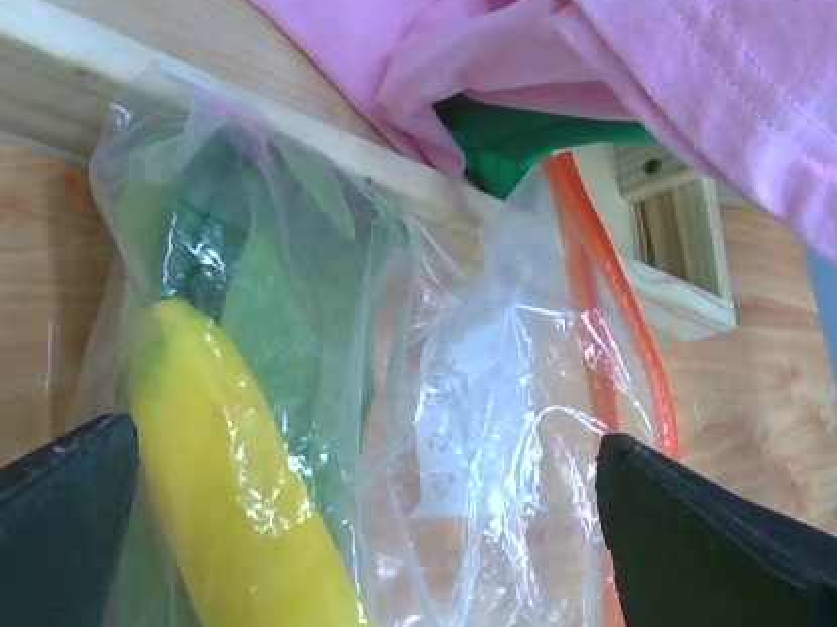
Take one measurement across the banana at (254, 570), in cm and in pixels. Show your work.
True size ≈ 3.4 cm
Endpoints: (189, 601), (330, 536)
Size in the image = √((330 − 189)² + (601 − 536)²) = 155 px
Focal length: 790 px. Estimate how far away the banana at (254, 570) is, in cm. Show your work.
Depth = focal length × true size ÷ size in the image = 790 × 3.4 ÷ 155 = 17.3 cm
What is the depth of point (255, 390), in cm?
18.0
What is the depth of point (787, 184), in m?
0.177
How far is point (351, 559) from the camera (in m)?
0.185
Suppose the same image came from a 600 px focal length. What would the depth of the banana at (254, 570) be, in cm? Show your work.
Depth = focal length × true size ÷ size in the image = 600 × 3.4 ÷ 155 = 13.2 cm
